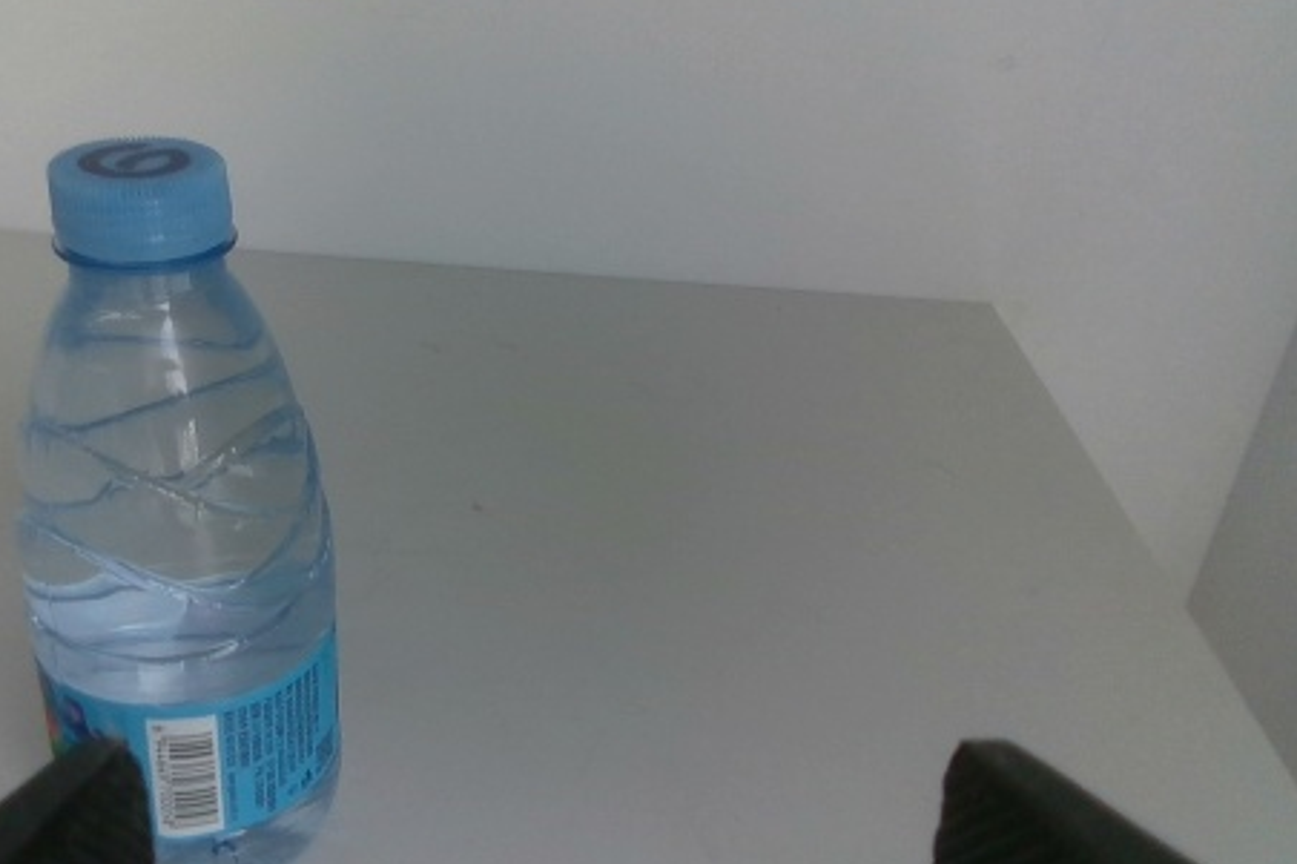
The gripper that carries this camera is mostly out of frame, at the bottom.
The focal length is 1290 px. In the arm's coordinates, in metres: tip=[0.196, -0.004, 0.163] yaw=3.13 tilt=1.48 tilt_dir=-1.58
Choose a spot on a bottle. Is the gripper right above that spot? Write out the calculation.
Bottle: pixel (182, 509)
Where the gripper would land: below the picture
Error right in the picture: about -0.062 m
Error up in the picture: about 0.123 m
Picture right, in the arm's axes = (cos(yaw), sin(yaw)) = (cos(3.13), sin(3.13)) = (-1.000, 0.012)
Picture up, in the arm's axes = (-sin(yaw), cos(yaw)) = (-0.012, -1.000)
Move = error right * picture right + error up * picture up = -0.062 * (-1.000, 0.012) + 0.123 * (-0.012, -1.000) = (0.061, -0.124) m
New position = tip + move = (0.196, -0.004) + (0.061, -0.124) = (0.257, -0.128) m
Length of the move = sqrt(0.061^2 + (-0.124)^2) = 0.138 m
Lined up (within 0.02 m)? 0.138 >= 0.02, so no
